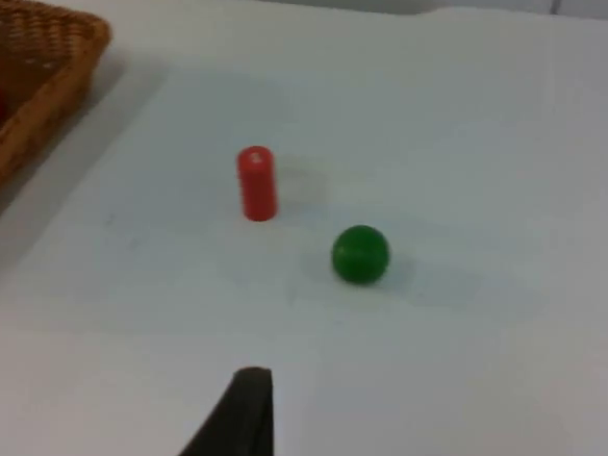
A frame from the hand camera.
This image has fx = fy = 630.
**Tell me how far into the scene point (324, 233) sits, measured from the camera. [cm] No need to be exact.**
51 centimeters.

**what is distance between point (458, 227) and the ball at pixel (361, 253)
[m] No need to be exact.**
They're about 0.10 meters apart.

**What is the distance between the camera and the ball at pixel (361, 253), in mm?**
It's about 457 millimeters away.

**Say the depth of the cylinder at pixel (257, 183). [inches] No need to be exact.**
19 inches or so.

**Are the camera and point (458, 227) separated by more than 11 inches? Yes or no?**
Yes

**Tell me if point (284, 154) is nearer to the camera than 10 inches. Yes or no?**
No

